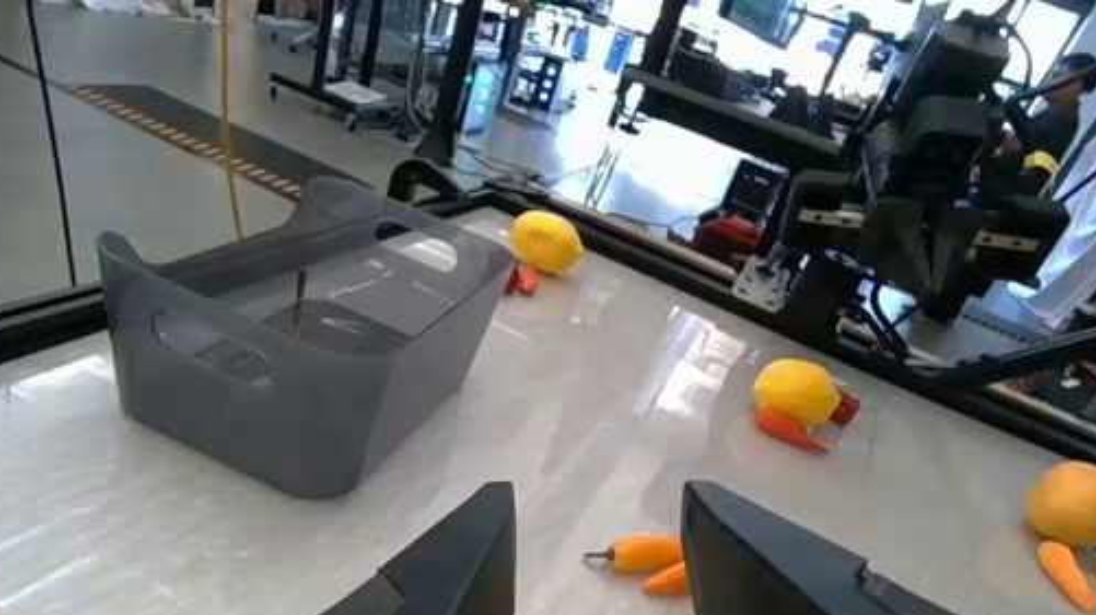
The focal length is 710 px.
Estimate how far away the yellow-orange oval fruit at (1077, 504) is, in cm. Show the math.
Actual size ≈ 5.7 cm
Endpoints: (1077, 462), (1077, 546)
Apparent size = 546 - 462 = 84 px
Distance from the camera = focal length * actual size / apparent size = 710 * 5.7 / 84 = 48.2 cm
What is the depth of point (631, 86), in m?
1.34
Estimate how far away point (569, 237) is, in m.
0.64
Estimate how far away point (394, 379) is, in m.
0.30
